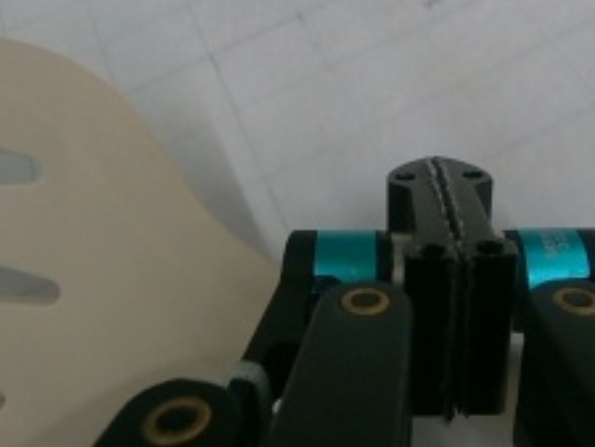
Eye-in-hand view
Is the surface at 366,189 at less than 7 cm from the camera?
No.
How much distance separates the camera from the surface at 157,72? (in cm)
It's about 14.5 cm away.
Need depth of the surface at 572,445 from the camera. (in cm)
The camera is 5.9 cm from the surface at 572,445.
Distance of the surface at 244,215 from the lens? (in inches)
Somewhere near 4.8 in.
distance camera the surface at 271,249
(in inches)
4.3 in from the camera.
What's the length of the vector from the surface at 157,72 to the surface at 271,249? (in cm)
My estimate is 6.3 cm.
